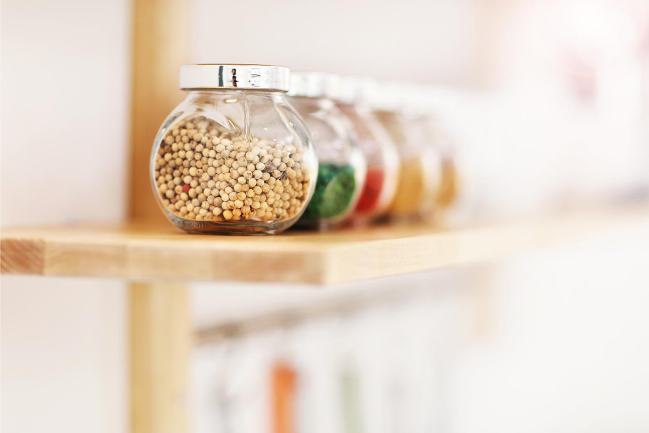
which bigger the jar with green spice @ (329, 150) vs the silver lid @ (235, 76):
the jar with green spice
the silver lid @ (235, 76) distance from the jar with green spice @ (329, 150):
9.6cm
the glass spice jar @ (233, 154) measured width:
8.1cm
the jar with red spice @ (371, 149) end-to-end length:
8.1cm
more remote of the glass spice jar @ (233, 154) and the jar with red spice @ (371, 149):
the jar with red spice
